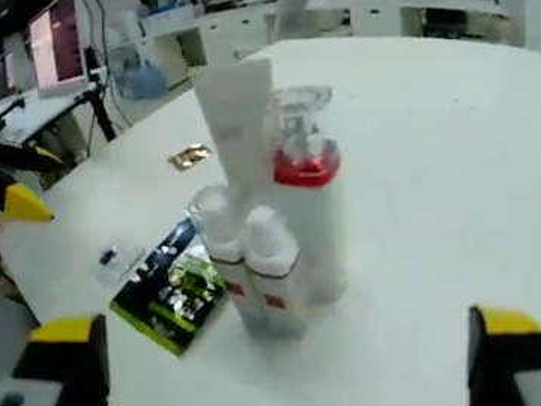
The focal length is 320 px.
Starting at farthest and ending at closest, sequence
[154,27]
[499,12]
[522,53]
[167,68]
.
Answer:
[167,68] → [154,27] → [499,12] → [522,53]

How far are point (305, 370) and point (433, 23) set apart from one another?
340.3 centimetres

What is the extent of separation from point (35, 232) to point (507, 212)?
671 mm

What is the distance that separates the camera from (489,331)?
0.076 m

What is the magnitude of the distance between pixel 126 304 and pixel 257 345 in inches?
5.66

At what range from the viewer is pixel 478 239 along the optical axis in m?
0.251

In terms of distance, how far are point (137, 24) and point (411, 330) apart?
415.2cm

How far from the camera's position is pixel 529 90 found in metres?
0.452

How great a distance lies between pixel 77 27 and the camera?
520mm

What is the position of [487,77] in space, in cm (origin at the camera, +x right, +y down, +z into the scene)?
(47.7, -26.7, 53.1)

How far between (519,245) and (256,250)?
248 millimetres

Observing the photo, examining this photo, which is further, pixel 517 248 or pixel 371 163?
pixel 371 163

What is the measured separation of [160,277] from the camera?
304mm

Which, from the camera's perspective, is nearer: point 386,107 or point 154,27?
point 386,107

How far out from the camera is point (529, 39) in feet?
5.033

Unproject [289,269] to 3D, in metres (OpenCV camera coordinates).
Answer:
(0.011, 0.039, 0.182)

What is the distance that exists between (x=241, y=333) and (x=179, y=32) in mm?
3535

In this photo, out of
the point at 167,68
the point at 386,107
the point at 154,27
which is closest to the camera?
the point at 386,107

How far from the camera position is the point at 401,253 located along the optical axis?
267 millimetres

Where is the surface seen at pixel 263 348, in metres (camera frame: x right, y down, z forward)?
(-0.006, 0.114, 0.228)

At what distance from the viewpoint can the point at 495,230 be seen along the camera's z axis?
252 mm

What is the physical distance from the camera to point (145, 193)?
0.443 meters

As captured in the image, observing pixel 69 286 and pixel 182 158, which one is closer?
pixel 69 286
